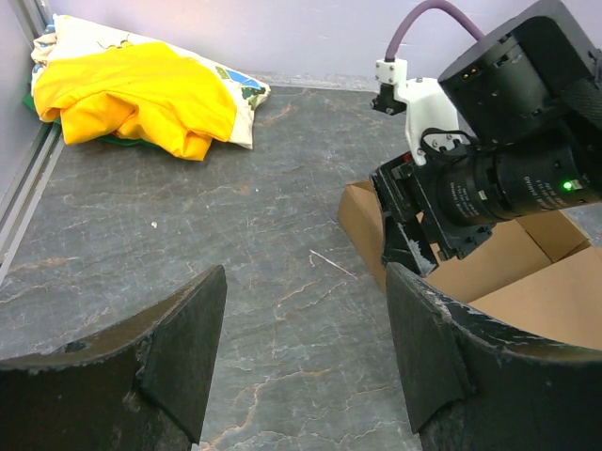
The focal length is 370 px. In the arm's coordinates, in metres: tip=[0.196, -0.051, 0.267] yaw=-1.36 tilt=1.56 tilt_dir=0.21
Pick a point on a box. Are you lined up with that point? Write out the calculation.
Box: at (531, 277)
Going straight down, the gripper lands at: (266, 413)
Offset right in the image ≈ 0.287 m
Offset up in the image ≈ 0.132 m
Image right, in the arm's axes = (cos(yaw), sin(yaw)) = (cos(-1.36), sin(-1.36)) = (0.209, -0.978)
Image up, in the arm's axes = (-sin(yaw), cos(yaw)) = (0.978, 0.209)
Move = offset right × image right + offset up × image up = 0.287 × (0.209, -0.978) + 0.132 × (0.978, 0.209) = (0.189, -0.253) m
Goal = tip + move = (0.196, -0.051) + (0.189, -0.253) = (0.385, -0.304) m
Length of the move = √(0.189² + (-0.253)²) = 0.316 m
Lined up (within 0.02 m)? 0.316 ≥ 0.02, so no
